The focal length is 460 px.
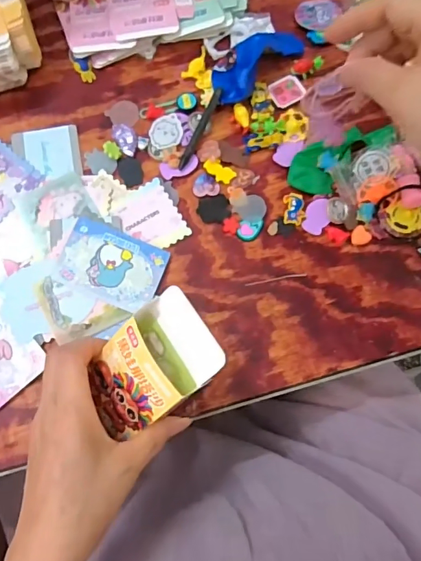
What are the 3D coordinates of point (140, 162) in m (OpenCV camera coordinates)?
(-0.067, -0.111, 0.431)

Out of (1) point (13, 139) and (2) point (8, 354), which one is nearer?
(2) point (8, 354)

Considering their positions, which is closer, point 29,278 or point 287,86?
point 29,278

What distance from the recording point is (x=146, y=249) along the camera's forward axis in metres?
0.407

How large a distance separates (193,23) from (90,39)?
102 mm

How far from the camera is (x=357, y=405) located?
45.9 centimetres

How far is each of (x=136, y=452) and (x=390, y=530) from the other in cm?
21.5

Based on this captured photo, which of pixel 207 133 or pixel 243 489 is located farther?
pixel 207 133

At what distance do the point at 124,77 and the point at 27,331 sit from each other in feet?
0.871

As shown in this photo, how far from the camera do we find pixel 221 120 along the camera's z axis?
1.478ft

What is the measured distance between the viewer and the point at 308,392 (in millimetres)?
481

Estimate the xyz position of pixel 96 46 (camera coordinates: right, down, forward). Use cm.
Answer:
(-11.1, -22.8, 44.0)

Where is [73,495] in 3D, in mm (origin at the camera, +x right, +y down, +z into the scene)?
(-83, 131, 271)

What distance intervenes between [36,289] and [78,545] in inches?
8.07

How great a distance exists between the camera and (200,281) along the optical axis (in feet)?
1.342

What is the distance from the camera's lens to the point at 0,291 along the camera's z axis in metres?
0.387

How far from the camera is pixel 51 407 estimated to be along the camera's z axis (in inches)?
11.38

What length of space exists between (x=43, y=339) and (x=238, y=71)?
12.29 inches

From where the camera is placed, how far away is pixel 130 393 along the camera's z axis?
312 mm

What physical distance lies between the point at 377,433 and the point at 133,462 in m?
0.255

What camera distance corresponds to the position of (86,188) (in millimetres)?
415

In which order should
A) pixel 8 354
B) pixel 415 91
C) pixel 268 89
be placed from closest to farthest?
pixel 415 91
pixel 8 354
pixel 268 89

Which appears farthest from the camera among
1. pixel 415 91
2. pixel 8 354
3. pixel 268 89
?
pixel 268 89
